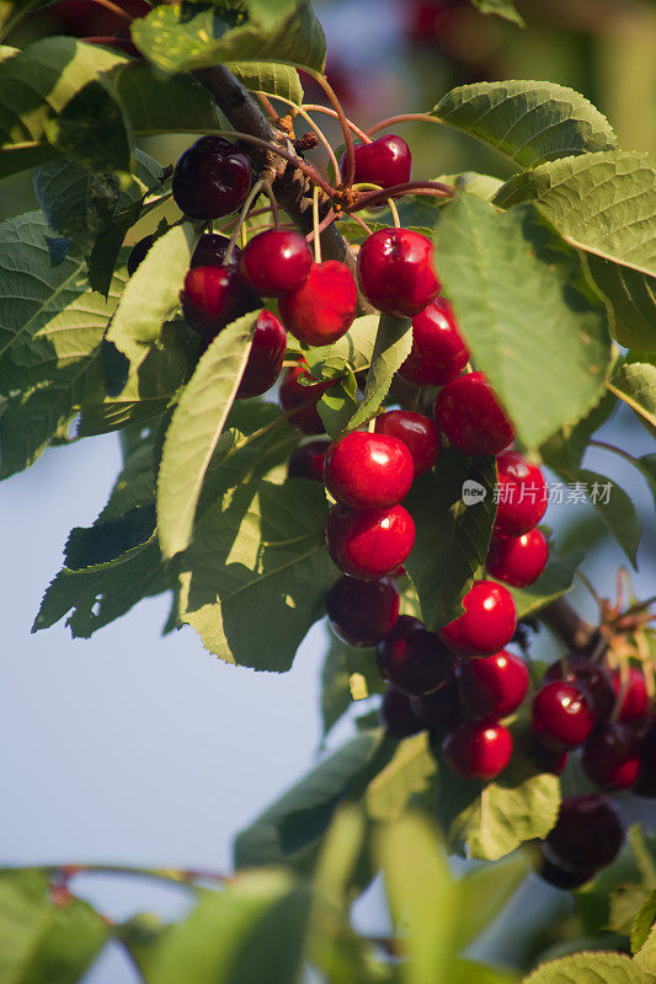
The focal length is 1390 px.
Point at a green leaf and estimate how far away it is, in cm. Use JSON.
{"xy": [523, 315], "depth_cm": 29.8}
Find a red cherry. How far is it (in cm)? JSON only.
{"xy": [369, 540], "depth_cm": 35.6}
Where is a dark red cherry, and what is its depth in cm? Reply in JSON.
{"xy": [398, 272], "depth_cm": 34.0}
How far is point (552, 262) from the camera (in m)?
0.312
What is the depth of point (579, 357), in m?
0.298
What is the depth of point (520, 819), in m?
0.445
